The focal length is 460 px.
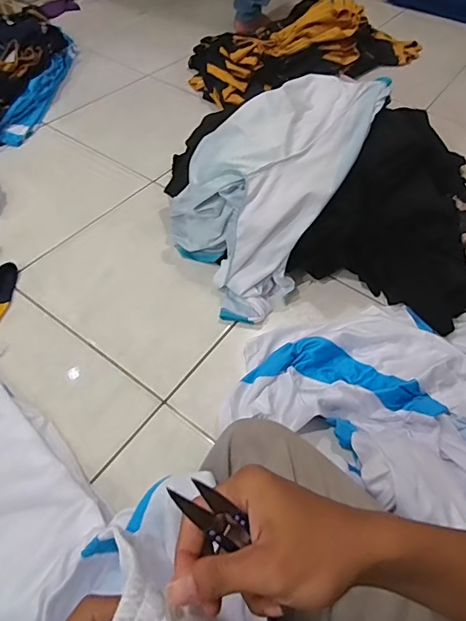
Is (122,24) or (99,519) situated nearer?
(99,519)

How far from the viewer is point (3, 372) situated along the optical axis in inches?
29.69

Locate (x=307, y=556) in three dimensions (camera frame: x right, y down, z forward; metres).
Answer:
(0.045, 0.145, 0.302)

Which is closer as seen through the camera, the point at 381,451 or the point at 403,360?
the point at 381,451

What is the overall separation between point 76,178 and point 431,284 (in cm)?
81.0

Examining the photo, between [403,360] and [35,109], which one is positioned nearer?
[403,360]

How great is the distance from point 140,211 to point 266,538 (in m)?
0.817

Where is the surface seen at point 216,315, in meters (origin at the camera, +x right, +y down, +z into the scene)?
(-0.029, 0.004, 0.852)

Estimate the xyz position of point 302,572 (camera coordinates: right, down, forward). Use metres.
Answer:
(0.041, 0.151, 0.298)

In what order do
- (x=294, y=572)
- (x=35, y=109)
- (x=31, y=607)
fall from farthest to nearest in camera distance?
(x=35, y=109)
(x=31, y=607)
(x=294, y=572)

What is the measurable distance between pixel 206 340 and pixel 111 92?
0.873 meters

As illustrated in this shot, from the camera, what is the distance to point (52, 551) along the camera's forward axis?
57.5 centimetres

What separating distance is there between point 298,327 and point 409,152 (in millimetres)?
419

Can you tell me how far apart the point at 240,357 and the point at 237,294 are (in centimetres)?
13.0

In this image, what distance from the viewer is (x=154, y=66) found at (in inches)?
57.04

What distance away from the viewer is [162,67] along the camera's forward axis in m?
1.448

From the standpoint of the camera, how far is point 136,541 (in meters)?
0.436

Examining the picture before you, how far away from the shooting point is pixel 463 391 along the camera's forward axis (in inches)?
29.36

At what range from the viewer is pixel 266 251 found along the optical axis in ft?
2.740

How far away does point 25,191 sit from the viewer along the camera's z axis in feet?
3.361

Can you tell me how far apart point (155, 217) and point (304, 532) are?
802mm

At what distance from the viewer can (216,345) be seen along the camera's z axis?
2.678ft

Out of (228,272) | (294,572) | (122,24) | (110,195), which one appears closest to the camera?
(294,572)
